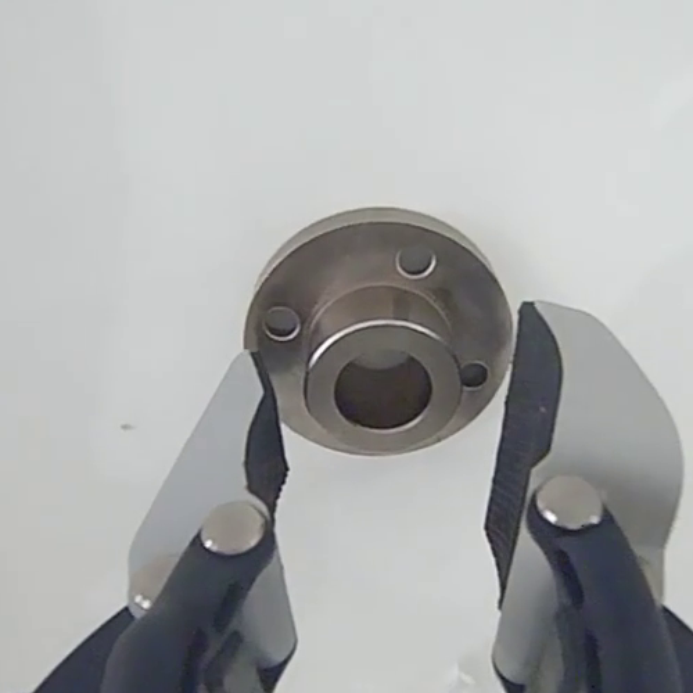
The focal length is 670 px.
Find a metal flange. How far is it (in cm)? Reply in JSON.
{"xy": [380, 325], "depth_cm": 12.2}
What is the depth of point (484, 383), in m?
0.13
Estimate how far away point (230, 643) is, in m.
0.08
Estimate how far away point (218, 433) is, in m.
0.11
